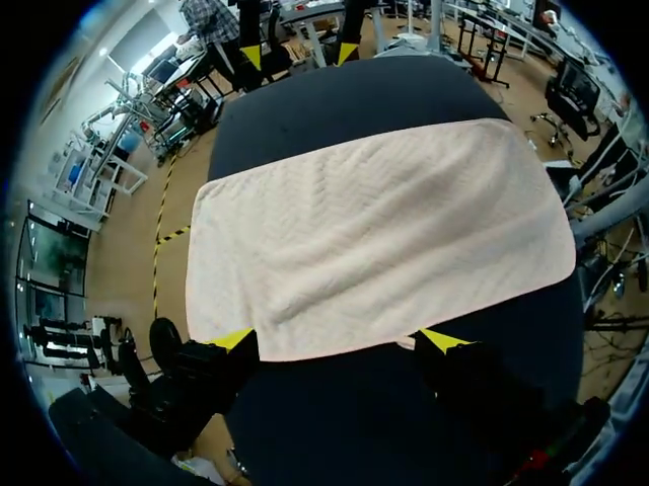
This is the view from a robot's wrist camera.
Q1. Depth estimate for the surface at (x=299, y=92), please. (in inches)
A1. approx. 15.5 in

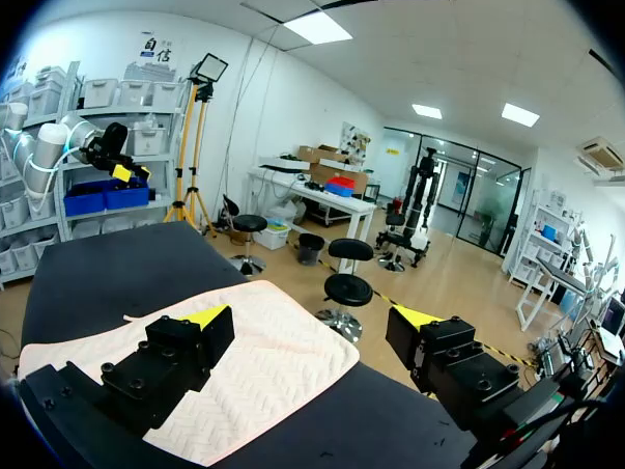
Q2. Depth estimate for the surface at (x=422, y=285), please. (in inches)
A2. approx. 84.6 in

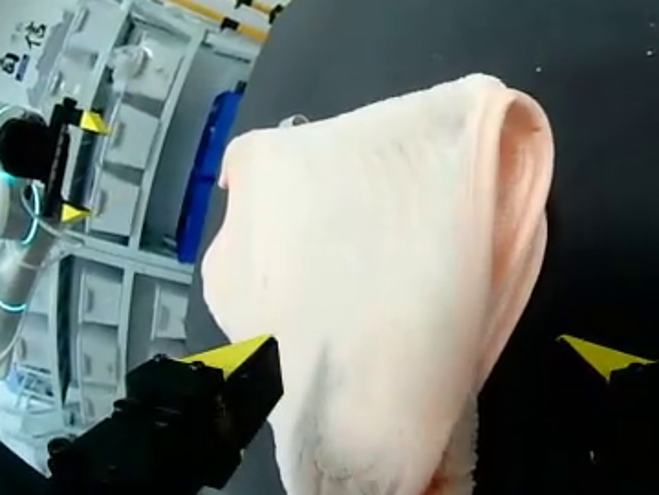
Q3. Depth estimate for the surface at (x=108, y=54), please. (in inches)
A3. approx. 61.1 in

